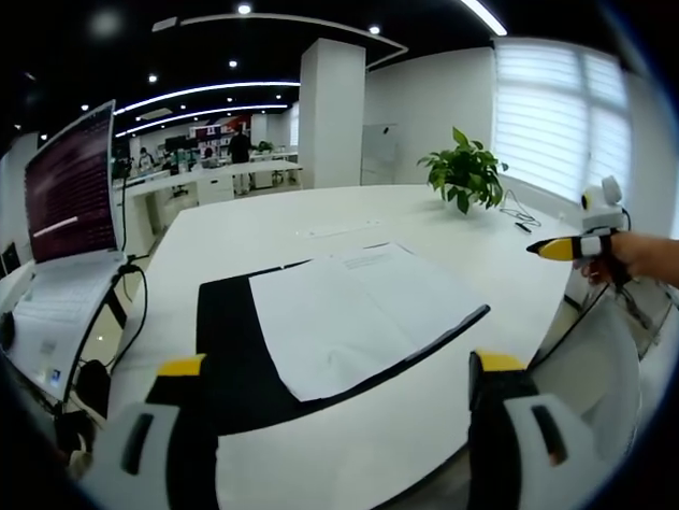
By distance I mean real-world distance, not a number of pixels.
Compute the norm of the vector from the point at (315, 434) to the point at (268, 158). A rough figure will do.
About 5.20m
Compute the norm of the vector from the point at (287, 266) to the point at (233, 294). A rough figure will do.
About 0.14m
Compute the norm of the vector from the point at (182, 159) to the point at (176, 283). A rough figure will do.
About 5.73m
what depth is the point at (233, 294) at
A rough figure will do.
About 0.39m
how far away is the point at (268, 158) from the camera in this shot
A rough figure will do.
About 4.55m
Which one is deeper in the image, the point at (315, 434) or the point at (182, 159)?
The point at (182, 159)
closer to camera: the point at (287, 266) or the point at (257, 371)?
The point at (257, 371)
